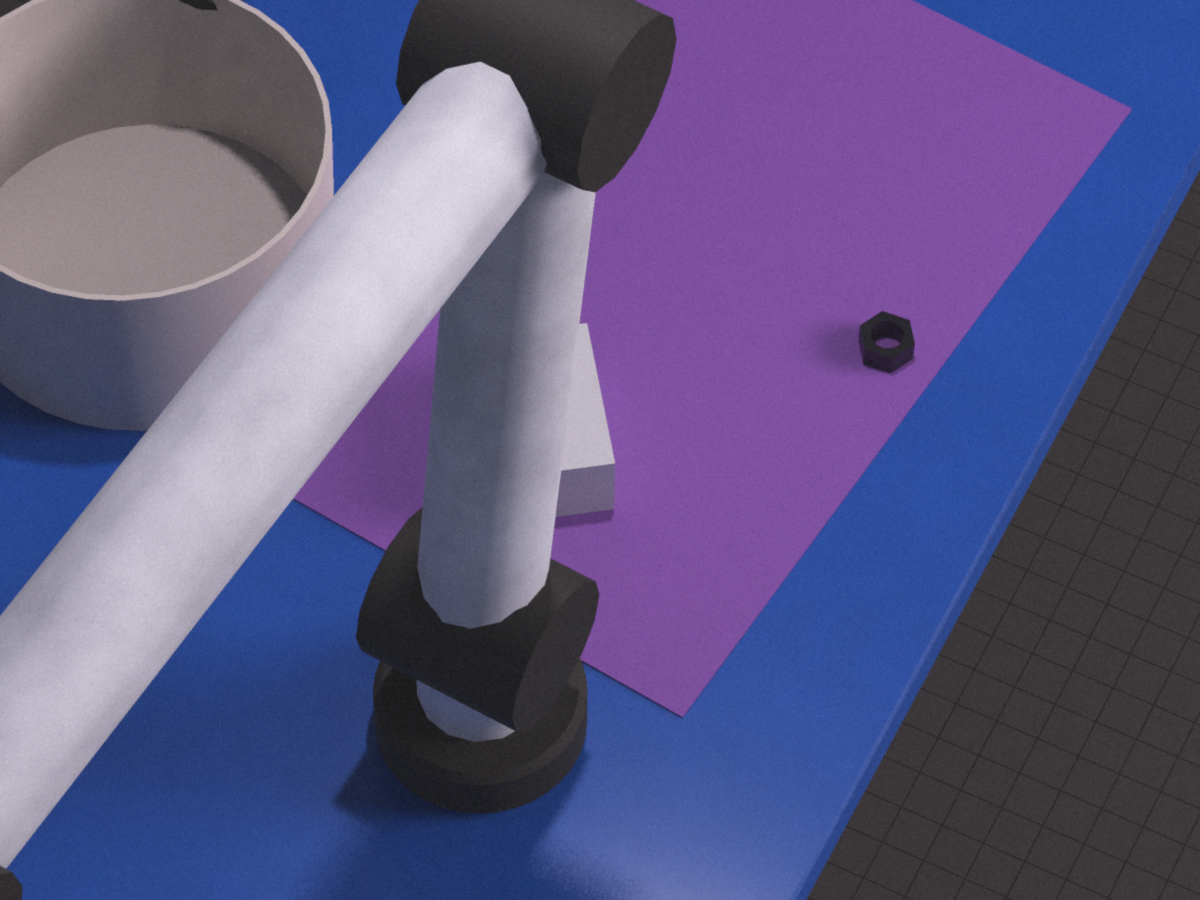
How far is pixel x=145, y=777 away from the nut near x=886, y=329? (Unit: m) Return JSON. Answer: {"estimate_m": 0.44}
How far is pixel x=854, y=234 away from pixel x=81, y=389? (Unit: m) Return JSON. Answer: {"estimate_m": 0.41}
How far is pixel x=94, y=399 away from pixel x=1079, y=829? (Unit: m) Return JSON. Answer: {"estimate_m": 1.18}
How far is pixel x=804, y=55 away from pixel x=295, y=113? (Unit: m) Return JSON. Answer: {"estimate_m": 0.29}
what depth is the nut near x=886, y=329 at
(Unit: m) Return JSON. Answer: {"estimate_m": 2.15}
